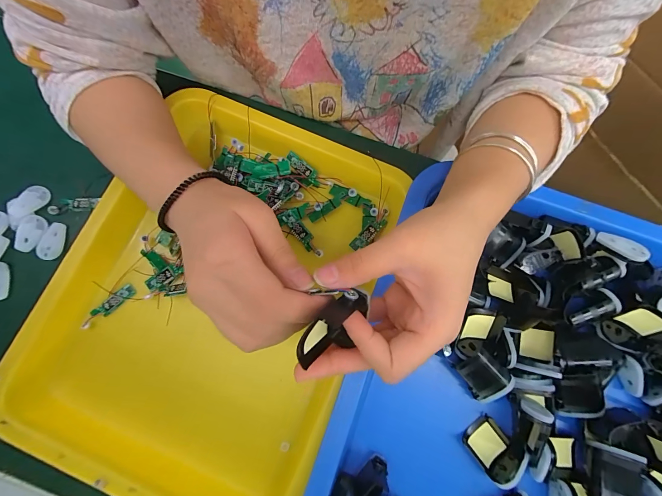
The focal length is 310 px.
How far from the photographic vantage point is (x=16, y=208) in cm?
29.5

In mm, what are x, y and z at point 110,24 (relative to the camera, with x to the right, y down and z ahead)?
(-150, -153, 208)

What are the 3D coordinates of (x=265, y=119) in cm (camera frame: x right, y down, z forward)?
(-6.2, -12.1, 28.7)

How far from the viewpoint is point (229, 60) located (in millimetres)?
276

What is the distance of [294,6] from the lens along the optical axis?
0.208 m

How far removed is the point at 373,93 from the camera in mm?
281

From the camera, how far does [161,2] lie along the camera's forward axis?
0.211 m

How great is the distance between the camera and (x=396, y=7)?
20.5 centimetres

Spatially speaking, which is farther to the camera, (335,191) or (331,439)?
(335,191)

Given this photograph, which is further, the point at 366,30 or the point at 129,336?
the point at 129,336

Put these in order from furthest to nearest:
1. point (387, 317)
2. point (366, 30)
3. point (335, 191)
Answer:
point (335, 191), point (366, 30), point (387, 317)

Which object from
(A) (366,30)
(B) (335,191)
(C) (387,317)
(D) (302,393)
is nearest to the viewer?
(C) (387,317)

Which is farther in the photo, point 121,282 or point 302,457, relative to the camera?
point 121,282

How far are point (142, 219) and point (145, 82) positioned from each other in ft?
0.396

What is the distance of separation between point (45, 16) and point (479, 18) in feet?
0.957

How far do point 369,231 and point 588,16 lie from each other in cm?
21.2

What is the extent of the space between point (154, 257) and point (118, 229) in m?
0.040

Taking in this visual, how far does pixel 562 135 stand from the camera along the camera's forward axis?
22.8 cm

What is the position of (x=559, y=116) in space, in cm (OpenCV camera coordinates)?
(16.9, -9.8, 22.7)

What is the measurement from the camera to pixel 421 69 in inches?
9.75

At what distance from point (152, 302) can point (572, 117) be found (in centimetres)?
37.9

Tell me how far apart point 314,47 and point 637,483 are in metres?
0.409

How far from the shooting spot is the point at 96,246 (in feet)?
0.896
